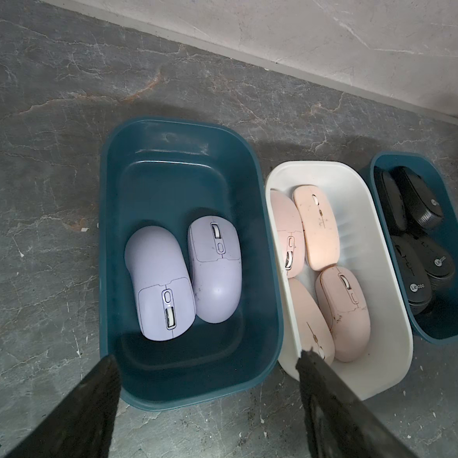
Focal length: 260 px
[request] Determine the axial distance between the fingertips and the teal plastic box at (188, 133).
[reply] about 24.2 centimetres
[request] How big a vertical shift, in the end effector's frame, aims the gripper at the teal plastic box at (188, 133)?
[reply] up by 4.0 centimetres
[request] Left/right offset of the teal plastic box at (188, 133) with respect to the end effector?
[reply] left by 2.4 centimetres
